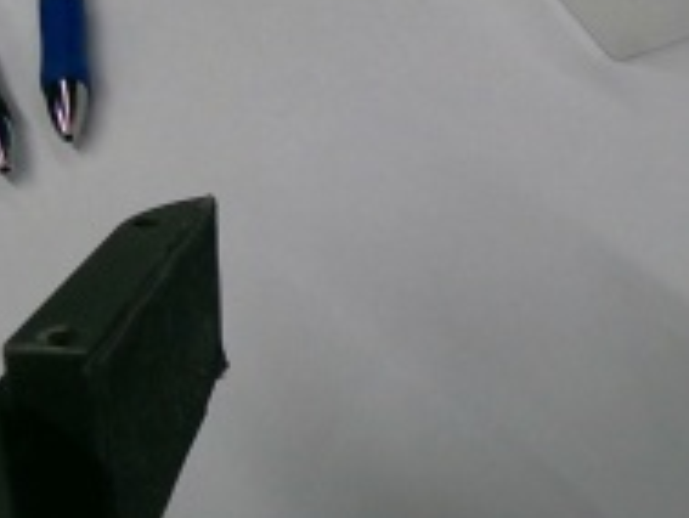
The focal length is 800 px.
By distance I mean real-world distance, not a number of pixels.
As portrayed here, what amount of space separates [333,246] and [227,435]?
0.142 ft

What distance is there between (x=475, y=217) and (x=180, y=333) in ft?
0.30

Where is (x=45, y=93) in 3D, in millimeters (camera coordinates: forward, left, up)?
(194, 72, 40)

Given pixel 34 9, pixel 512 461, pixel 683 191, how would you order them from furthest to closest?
pixel 34 9, pixel 683 191, pixel 512 461

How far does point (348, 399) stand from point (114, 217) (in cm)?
6.9

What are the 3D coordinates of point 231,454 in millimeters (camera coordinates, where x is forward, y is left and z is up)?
(144, 19, -34)

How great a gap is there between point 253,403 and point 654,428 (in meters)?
0.07

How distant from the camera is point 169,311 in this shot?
8.3cm

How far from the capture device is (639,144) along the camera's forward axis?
16.7 cm

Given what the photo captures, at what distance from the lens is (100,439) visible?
0.07m

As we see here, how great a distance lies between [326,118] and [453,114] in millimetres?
30

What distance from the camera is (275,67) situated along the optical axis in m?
0.20

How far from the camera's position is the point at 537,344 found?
146 millimetres

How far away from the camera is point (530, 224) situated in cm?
16.0

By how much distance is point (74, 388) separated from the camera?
68 millimetres

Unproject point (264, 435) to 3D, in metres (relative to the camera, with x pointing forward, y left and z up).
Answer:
(0.144, 0.014, -0.031)

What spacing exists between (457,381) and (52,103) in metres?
0.12

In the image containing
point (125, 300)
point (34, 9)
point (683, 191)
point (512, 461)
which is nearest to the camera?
point (125, 300)

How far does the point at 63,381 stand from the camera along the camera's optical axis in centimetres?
6.8

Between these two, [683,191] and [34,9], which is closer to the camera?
[683,191]

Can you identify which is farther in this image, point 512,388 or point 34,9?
point 34,9

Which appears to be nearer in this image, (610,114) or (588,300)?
(588,300)

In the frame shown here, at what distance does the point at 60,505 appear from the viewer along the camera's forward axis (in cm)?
7.2
